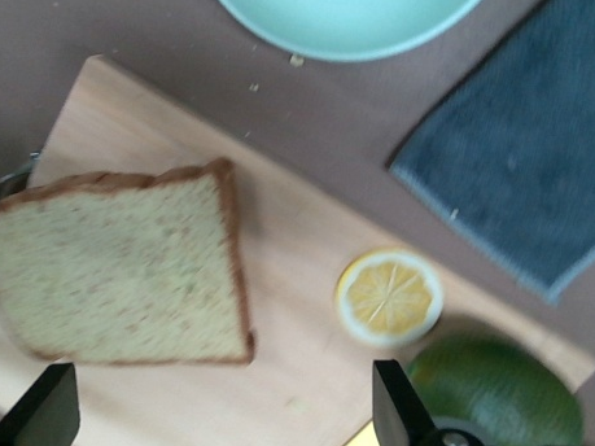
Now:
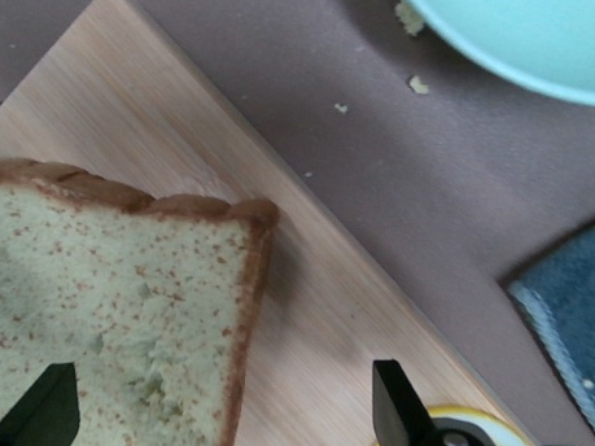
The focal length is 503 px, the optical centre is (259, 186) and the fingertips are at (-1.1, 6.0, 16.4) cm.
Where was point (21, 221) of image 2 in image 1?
[81, 212]
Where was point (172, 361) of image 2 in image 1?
[196, 269]
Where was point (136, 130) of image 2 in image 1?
[132, 138]
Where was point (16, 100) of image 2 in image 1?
[53, 141]
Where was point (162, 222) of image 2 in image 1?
[164, 188]
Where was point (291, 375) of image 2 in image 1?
[270, 262]
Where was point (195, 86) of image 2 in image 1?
[160, 101]
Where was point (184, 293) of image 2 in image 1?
[189, 227]
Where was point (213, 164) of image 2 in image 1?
[185, 144]
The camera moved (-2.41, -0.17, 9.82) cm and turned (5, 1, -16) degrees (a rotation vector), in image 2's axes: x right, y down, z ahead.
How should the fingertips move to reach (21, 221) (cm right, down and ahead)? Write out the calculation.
In image 1: (81, 212)
Lens distortion: small
Without the rotation = (81, 212) rotated by (-5, -1, 16) degrees = (64, 204)
Shift in x = 64 - 21 = 43 px
Pixels from centre = 64 - 259 = -195 px
Depth = (focal length * move right - pixels from centre * move ahead) / shift = (503 * (-2.41) - (-195) * 9.82) / 43 = (-1212.23 - (-1914.9)) / 43 = 702.67 / 43 = 16.3 cm
Right of the camera = (x - centre x) * depth / focal length = (21 - 259) * 16.3 / 503 = -7.7 cm
Down from the camera = (y - centre y) * depth / focal length = (221 - 186) * 16.3 / 503 = 1.1 cm
From the fingertips = (right, down, depth) - fingertips = (-7.7, 1.1, 16.3) - (-1.1, 6.0, 16.4) = (-6.6, -4.9, -0.1) cm
Between the fingers? no
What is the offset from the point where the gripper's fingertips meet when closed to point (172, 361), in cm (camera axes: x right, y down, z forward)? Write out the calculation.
In image 1: (196, 269)
Lens distortion: small
Without the rotation = (196, 269) rotated by (-5, -1, 16) degrees = (159, 292)
Shift in y = 292 - 361 = -69 px
Pixels from centre = 292 - 186 = 106 px
Depth = (focal length * move down - pixels from centre * move ahead) / shift = (503 * (-0.17) - 106 * 9.82) / (-69) = (-85.51 - 1040.92) / (-69) = -1126.43 / (-69) = 16.3 cm
Right of the camera = (x - centre x) * depth / focal length = (172 - 259) * 16.3 / 503 = -2.8 cm
Down from the camera = (y - centre y) * depth / focal length = (361 - 186) * 16.3 / 503 = 5.7 cm
From the fingertips = (right, down, depth) - fingertips = (-2.8, 5.7, 16.3) - (-1.1, 6.0, 16.4) = (-1.7, -0.3, -0.1) cm
Between the fingers? yes
